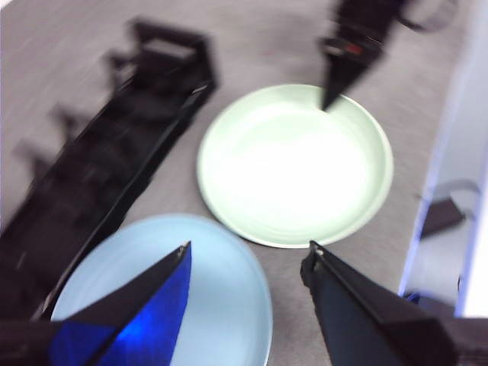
Q: Is the blue plate at pixel <226, 329> positioned to the left or right of the gripper in this frame?
A: left
Q: If I wanted my jaws lined up with the green plate at pixel <292, 173>, how far would I slide sideways in m?
A: right 0.048 meters
Q: How far above or below the gripper's pointing line is the blue plate at pixel <226, 329> in the wrist camera image in m?
A: down 0.159 meters
Q: How much reach is still needed along the approach axis to get level with the green plate at pixel <292, 173> in m?
A: 0.253 meters
